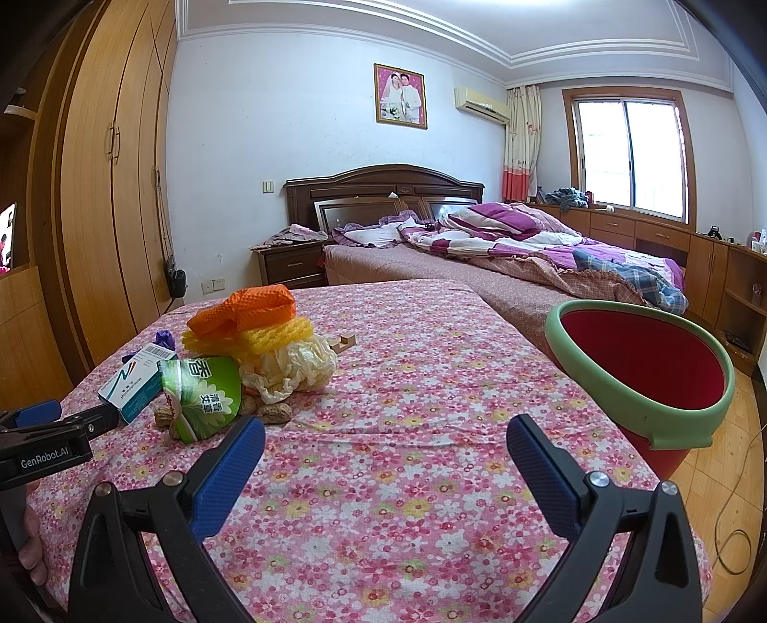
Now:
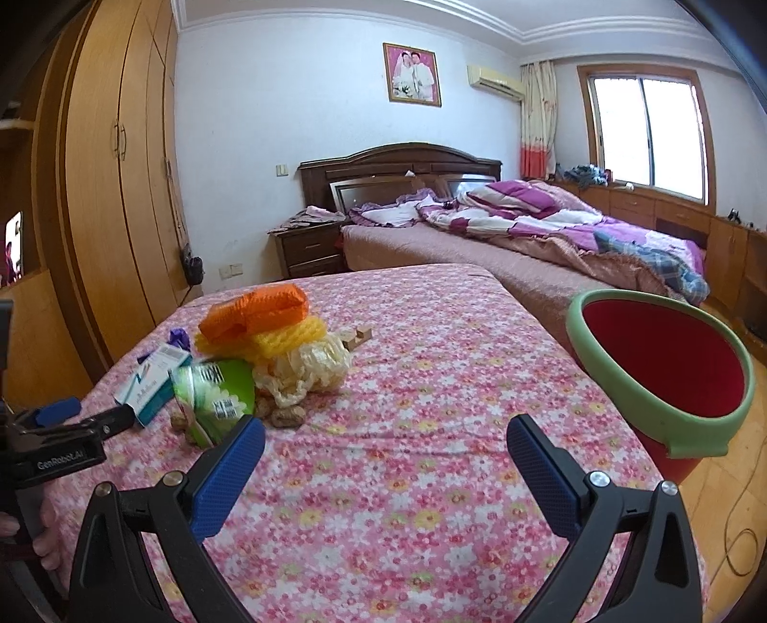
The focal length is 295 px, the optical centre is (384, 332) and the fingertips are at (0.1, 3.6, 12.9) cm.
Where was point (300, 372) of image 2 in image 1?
[287, 370]
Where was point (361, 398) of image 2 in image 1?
[346, 397]
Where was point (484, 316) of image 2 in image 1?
[465, 325]
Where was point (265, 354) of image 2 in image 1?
[254, 351]
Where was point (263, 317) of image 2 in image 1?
[253, 314]
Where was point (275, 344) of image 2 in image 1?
[264, 341]
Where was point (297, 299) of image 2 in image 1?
[288, 298]
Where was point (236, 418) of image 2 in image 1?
[223, 412]
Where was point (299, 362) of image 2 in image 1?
[287, 360]
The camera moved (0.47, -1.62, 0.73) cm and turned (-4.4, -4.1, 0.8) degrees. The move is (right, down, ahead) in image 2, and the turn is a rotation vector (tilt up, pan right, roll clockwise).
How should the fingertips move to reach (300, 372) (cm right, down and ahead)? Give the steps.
Same point in image 1: (287, 370)
Lens distortion: small
With the camera's turn undone = (287, 370) rotated by (4.4, 4.1, -0.8) degrees = (311, 348)
Disparity in y = 348 − 372 = -24 px
Pixels from centre = 348 − 332 = 16 px
Depth = (focal length × move down − pixels from centre × move ahead) ÷ disparity = (295 × (-1.62) − 16 × 0.73) ÷ (-24) = (-477.9 − 11.68) ÷ (-24) = -489.58 ÷ (-24) = 20.4 cm
Right of the camera ≈ -6.0 cm
Down from the camera ≈ 2.8 cm
From the fingertips = (right, down, depth) − fingertips = (-6.0, 2.8, 20.4) − (0.1, 3.6, 12.9) = (-6.1, -0.8, 7.5) cm
Would the fingertips close on that exact spot? no
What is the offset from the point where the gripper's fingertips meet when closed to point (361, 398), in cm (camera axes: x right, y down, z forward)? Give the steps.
Same point in image 1: (346, 397)
Lens distortion: small
With the camera's turn undone = (346, 397) rotated by (4.4, 4.1, -0.8) degrees = (368, 374)
Disparity in y = 374 − 398 = -24 px
Pixels from centre = 374 − 332 = 42 px
Depth = (focal length × move down − pixels from centre × move ahead) ÷ disparity = (295 × (-1.62) − 42 × 0.73) ÷ (-24) = (-477.9 − 30.66) ÷ (-24) = -508.56 ÷ (-24) = 21.2 cm
Right of the camera = (x − centre x) × depth ÷ focal length = (361 − 384) × 21.2 ÷ 295 = -1.7 cm
Down from the camera = (y − centre y) × depth ÷ focal length = (398 − 332) × 21.2 ÷ 295 = 4.7 cm
From the fingertips = (right, down, depth) − fingertips = (-1.7, 4.7, 21.2) − (0.1, 3.6, 12.9) = (-1.8, 1.1, 8.3) cm
Would the fingertips close on that exact spot? no
